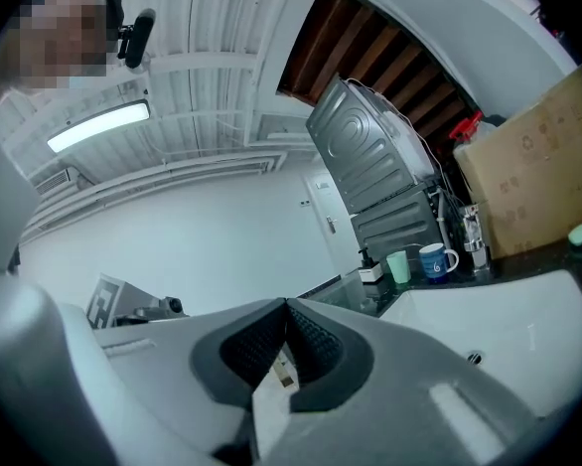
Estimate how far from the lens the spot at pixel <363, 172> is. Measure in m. 0.768 m
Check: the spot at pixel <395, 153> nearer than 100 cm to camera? yes
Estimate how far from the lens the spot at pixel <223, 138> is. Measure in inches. 71.7 in
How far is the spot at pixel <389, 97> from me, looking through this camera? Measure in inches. 44.2 in
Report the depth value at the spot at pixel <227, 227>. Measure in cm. 203.8 cm
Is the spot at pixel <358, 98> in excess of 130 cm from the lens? no
